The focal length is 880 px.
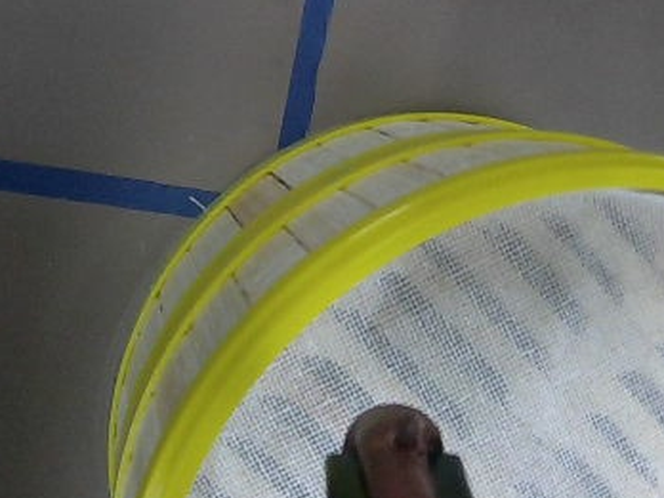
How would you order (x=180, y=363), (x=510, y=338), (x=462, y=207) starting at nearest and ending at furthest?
(x=462, y=207)
(x=180, y=363)
(x=510, y=338)

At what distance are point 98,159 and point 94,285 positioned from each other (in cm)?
4.2

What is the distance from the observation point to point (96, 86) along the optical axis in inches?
11.04

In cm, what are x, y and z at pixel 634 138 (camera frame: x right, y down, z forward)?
(11.4, -4.2, 33.1)

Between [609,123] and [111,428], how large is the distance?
0.684 ft

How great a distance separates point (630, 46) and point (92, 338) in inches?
8.61

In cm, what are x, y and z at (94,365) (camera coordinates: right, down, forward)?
(-8.0, 3.9, 30.1)

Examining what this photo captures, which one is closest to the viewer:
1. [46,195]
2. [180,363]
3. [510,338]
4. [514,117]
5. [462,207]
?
[462,207]

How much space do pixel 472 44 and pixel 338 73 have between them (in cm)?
4.9

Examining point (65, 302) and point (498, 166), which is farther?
point (65, 302)

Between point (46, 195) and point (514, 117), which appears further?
point (514, 117)

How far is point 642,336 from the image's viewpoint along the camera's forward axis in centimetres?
24.6

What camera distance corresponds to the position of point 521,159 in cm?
19.7

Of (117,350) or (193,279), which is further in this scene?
(117,350)

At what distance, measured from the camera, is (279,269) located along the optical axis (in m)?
0.20

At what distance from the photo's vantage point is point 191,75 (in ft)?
0.94

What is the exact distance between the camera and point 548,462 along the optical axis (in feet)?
0.81

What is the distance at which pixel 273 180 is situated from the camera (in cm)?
27.3

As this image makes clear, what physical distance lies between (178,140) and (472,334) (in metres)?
0.12

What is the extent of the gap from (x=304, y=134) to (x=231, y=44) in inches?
1.53

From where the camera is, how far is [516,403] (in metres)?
0.24

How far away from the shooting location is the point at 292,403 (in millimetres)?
224

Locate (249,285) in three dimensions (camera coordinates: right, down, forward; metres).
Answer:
(-0.019, 0.008, 0.206)
